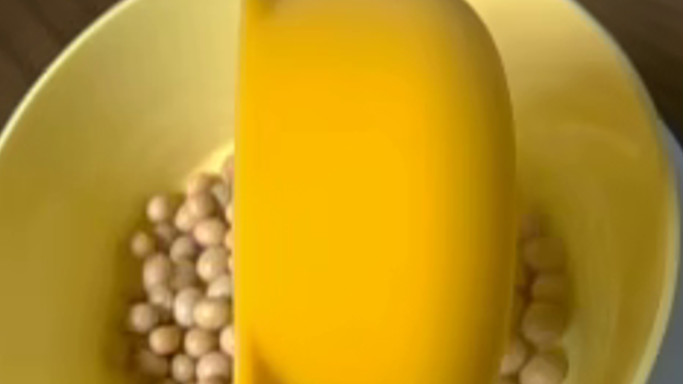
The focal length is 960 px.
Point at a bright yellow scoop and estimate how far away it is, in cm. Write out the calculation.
Pixel: (373, 133)
Opposite edges: (235, 294), (511, 294)
Span in the image = 511 - 235 = 276 px
Actual span: about 3.0 cm
Depth = focal length * actual span / span in the image = 960 * 3.0 / 276 = 10.4 cm
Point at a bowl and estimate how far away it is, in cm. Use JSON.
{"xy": [121, 124], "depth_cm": 19.1}
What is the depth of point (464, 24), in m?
0.107
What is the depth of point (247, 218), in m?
0.098
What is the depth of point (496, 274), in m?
0.101
